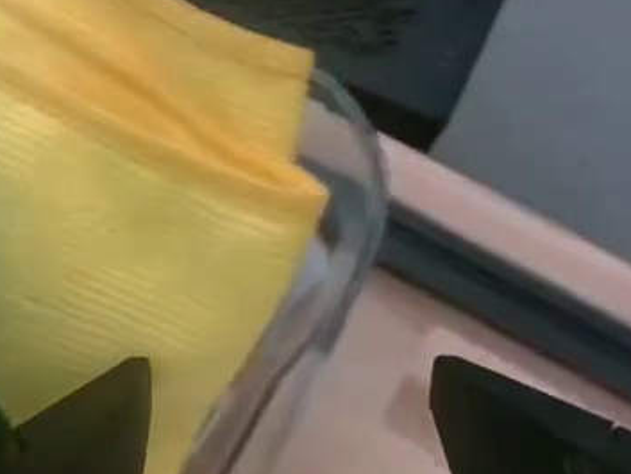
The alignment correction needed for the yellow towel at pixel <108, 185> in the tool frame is 3.8 centimetres to the left and 3.1 centimetres up.
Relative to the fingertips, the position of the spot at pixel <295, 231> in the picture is higher.
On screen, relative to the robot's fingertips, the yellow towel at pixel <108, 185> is higher.
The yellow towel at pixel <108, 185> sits 5.6 centimetres from the gripper's fingertips.
